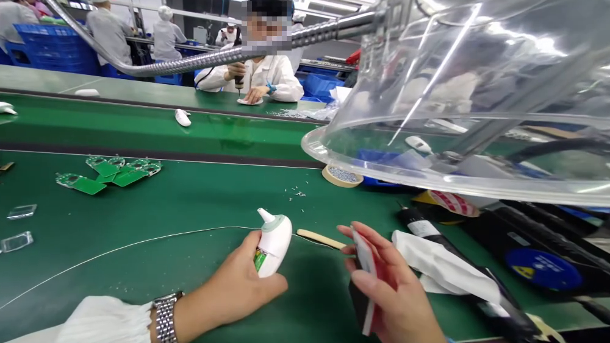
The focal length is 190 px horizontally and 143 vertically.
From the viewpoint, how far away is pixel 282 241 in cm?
23.0

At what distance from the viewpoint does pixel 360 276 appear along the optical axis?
0.622 feet

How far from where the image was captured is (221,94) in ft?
2.812

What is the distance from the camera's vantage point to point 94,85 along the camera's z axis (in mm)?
533

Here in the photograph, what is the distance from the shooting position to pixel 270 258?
0.218m

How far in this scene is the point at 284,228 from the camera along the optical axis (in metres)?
0.238

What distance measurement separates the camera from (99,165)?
25.2 cm

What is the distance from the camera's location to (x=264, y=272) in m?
0.209
